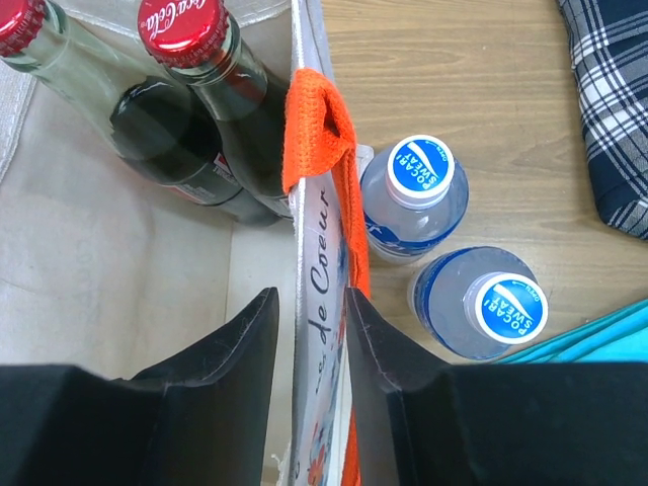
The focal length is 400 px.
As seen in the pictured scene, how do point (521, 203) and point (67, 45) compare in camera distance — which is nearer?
point (67, 45)

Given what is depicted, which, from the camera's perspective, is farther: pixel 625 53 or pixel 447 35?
pixel 447 35

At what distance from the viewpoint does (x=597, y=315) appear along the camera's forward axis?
347 mm

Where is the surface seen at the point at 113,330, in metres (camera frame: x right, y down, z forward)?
(-0.132, 0.053, 0.245)

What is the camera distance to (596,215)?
0.356 m

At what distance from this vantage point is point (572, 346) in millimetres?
334

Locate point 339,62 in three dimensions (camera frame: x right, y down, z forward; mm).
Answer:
(13, -190, 410)

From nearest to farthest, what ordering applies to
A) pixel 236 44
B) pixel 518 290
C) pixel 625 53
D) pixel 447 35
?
pixel 236 44
pixel 518 290
pixel 625 53
pixel 447 35

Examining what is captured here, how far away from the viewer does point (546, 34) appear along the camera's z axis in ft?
1.251

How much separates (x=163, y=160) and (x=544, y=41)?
0.375m

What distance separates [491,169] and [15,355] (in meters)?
0.378

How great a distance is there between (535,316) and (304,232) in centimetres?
10.4

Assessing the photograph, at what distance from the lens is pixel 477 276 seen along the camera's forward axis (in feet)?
0.629

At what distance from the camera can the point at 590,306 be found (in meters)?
0.349

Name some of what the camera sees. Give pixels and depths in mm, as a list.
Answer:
- bag [102, 253]: 237 mm

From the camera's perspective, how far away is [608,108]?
334 mm

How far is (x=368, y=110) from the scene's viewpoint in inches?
15.74

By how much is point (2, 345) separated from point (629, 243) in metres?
0.453
